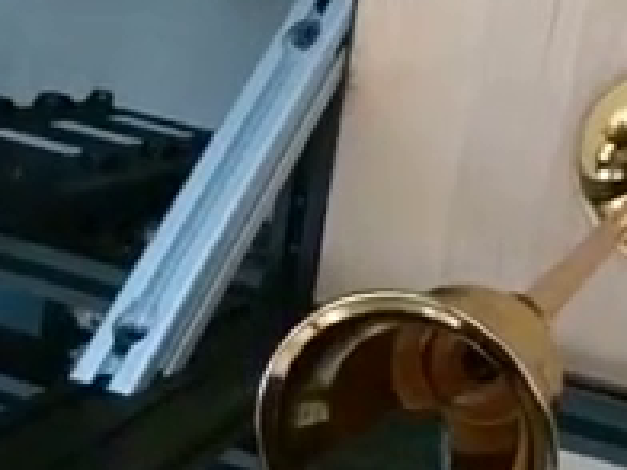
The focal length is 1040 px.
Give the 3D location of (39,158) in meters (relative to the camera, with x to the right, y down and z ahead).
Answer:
(-0.107, -0.031, 0.453)

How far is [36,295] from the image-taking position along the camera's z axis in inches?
16.27

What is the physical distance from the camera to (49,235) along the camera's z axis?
42.2cm

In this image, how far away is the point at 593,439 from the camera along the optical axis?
1.103 feet

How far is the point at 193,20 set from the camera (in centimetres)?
104.9

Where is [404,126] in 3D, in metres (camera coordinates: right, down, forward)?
(0.033, -0.038, 0.362)

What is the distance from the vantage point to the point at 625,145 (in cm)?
32.3

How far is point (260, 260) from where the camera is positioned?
0.392m

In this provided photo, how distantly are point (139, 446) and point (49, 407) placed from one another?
27 millimetres

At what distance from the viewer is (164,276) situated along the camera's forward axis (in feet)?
1.046

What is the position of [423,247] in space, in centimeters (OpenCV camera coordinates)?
(4.0, 0.5, 36.7)

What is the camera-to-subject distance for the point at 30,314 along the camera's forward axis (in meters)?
0.428

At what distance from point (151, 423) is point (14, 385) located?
0.161m

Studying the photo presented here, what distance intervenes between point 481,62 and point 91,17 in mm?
822

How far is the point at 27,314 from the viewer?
1.405 feet
